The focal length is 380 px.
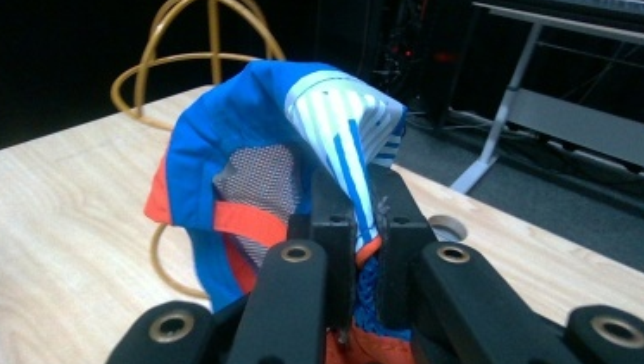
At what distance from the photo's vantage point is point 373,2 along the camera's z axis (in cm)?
140.2

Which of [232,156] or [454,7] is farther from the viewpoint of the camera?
[454,7]

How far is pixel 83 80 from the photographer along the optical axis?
1.191 m

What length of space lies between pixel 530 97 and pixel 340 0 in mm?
846

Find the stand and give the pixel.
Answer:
(214,43)

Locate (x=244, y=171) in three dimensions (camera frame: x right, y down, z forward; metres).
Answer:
(-0.027, -0.004, 0.130)

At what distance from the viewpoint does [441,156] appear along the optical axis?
1.820 meters

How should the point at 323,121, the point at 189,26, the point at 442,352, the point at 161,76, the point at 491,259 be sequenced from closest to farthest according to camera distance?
1. the point at 442,352
2. the point at 323,121
3. the point at 491,259
4. the point at 161,76
5. the point at 189,26

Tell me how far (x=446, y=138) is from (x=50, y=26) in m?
1.713

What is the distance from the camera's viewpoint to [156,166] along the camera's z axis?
1.700ft

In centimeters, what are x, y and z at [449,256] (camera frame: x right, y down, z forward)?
(2.5, 1.4, 7.3)

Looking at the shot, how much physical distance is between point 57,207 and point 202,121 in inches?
16.26

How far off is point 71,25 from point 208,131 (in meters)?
1.293

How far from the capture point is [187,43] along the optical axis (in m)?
1.452

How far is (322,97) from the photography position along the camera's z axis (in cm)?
9.9

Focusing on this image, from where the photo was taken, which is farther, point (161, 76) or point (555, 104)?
point (555, 104)

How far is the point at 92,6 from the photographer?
3.684 ft

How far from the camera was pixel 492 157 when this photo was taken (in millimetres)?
1776
